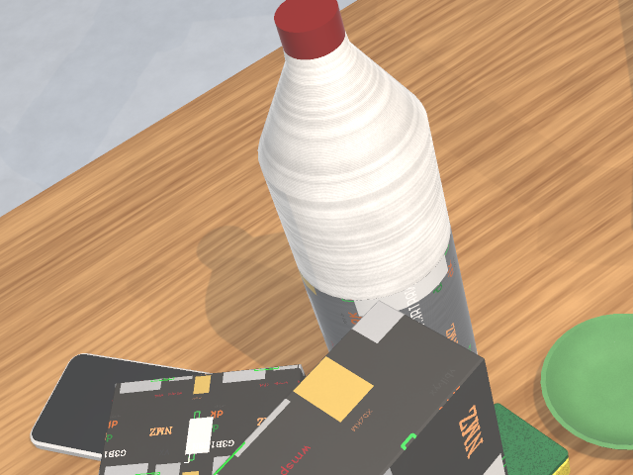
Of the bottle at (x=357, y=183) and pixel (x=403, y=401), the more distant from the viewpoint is the bottle at (x=357, y=183).
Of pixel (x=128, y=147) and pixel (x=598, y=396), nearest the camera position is pixel (x=598, y=396).
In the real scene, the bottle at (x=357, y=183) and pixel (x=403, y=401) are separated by 6.2 in, point to point.
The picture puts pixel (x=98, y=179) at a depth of 37.6 in.
